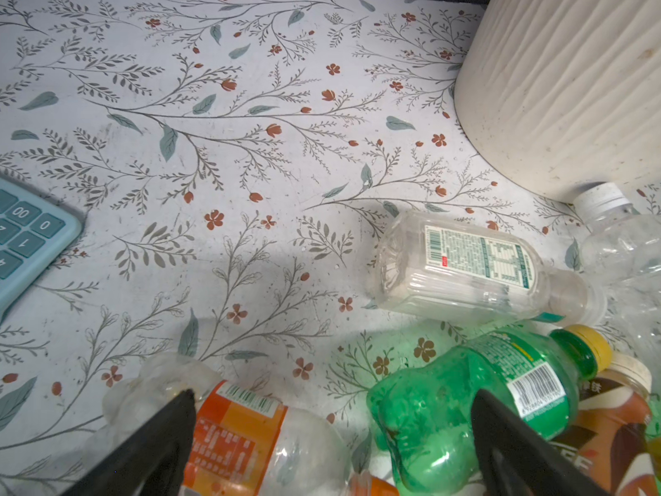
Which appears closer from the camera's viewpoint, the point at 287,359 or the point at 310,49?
the point at 287,359

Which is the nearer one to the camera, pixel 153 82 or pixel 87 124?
pixel 87 124

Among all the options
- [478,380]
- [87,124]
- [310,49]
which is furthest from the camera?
[310,49]

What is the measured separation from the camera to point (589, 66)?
0.602 feet

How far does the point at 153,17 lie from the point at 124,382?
0.364 m

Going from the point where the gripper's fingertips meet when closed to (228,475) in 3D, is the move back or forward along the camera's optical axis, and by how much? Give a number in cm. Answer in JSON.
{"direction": "forward", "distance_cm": 3.2}

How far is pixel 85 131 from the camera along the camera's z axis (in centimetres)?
25.8

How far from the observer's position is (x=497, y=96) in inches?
9.72

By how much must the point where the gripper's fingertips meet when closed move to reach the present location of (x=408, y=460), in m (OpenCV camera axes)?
(0.040, 0.050, 0.048)

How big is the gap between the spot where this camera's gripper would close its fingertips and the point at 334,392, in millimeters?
112

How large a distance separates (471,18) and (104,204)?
19.06 inches

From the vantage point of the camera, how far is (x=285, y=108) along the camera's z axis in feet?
0.949

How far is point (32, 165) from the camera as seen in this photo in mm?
240

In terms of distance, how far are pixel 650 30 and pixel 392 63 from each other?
223 mm

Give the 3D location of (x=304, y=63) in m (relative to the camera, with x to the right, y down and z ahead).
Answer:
(-0.029, -0.195, 0.317)

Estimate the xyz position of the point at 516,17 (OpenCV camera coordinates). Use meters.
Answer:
(0.144, -0.166, 0.214)

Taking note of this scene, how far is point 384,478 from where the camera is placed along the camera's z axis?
0.181m

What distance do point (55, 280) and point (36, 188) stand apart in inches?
3.29

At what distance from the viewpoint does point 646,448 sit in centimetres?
15.9

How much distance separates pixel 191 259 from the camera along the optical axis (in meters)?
0.222

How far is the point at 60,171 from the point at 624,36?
1.369ft

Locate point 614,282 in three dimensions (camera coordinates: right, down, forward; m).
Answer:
(0.235, 0.027, 0.229)

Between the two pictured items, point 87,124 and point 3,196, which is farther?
point 87,124

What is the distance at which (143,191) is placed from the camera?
241mm

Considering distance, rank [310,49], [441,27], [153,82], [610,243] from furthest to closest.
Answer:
[441,27] → [310,49] → [153,82] → [610,243]

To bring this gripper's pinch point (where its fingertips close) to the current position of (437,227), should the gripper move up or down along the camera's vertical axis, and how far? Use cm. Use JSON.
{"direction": "up", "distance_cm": 6.3}

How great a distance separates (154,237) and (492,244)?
253 millimetres
